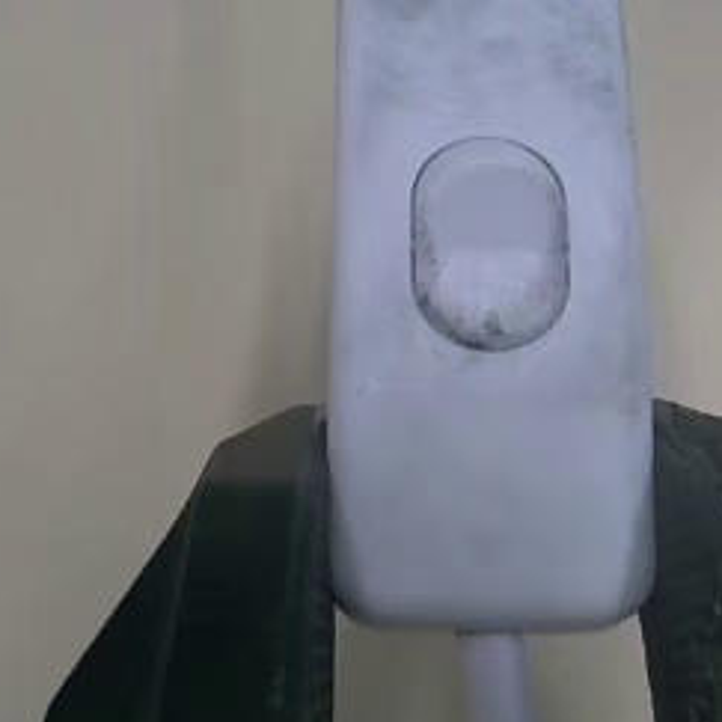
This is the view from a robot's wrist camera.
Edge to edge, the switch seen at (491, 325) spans 1.1 centimetres.
